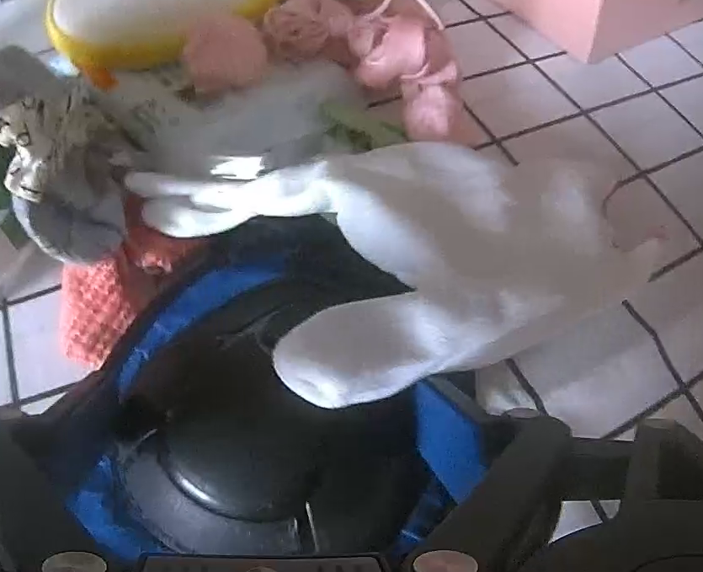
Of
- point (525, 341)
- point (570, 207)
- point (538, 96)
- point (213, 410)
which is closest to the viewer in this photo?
point (213, 410)

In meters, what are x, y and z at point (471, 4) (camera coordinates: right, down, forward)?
(0.064, -0.138, 0.294)

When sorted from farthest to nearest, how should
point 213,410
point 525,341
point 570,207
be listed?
point 570,207 > point 525,341 > point 213,410

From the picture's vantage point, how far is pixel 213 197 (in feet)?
0.563

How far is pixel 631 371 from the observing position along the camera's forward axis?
179 mm

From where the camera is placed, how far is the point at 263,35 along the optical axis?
22.7cm

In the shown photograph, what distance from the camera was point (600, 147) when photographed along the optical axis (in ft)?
0.770

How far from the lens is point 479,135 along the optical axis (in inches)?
9.35

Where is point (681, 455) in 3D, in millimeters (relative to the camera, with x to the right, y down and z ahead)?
(51, 27, 86)

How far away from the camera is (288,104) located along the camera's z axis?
223 millimetres

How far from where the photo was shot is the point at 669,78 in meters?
0.264

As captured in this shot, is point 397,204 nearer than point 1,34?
Yes

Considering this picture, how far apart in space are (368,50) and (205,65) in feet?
0.197

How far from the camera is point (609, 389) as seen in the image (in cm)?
17.5

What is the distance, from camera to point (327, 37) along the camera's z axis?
0.229 m

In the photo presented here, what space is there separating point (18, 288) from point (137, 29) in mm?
116

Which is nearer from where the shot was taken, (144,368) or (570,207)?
(144,368)

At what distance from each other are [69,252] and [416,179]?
0.097m

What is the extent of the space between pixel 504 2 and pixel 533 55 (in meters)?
0.041

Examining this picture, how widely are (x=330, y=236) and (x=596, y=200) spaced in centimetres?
8.6

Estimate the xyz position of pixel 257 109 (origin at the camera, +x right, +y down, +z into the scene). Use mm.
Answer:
(-33, -63, 219)
